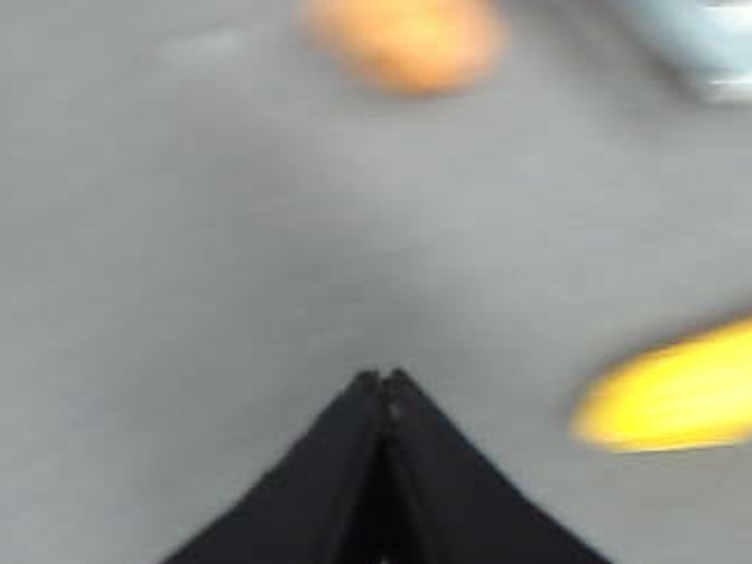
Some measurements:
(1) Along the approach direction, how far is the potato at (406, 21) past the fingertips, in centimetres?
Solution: 42.1 centimetres.
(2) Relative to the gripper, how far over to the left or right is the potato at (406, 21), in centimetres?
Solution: Right by 1.2 centimetres.
